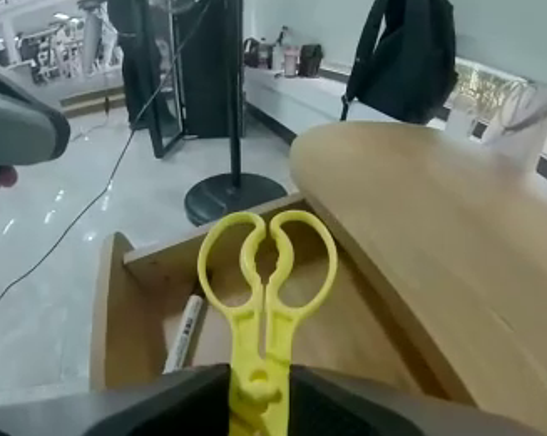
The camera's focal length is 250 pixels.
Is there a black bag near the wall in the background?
Yes, a black bag is near the wall.
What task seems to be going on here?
The gripper seems to be putting a yellow scissor-like tool into an open drawer or taking it out.
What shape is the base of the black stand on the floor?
Round, like a disc
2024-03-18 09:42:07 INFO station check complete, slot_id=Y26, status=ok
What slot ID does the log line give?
Y26
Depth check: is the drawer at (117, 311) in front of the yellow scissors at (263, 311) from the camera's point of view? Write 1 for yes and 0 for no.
0
